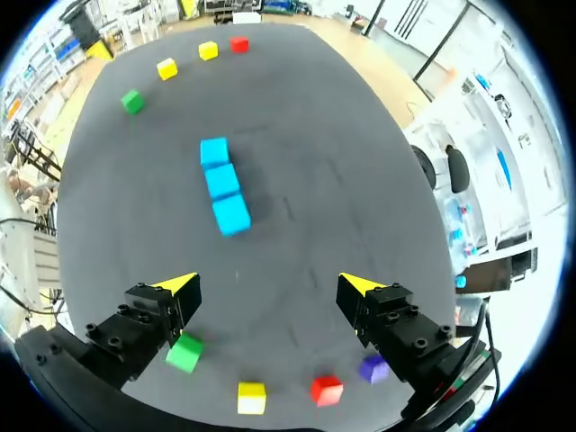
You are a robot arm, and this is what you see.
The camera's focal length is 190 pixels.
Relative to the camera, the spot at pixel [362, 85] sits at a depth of 12.9 in.
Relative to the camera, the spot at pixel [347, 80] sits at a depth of 12.8 in.
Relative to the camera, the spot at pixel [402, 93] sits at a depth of 63.6 in.
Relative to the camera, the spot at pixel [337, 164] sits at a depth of 9.9 in.
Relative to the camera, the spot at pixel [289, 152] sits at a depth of 9.6 in.
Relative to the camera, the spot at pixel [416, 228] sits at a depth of 9.7 in.
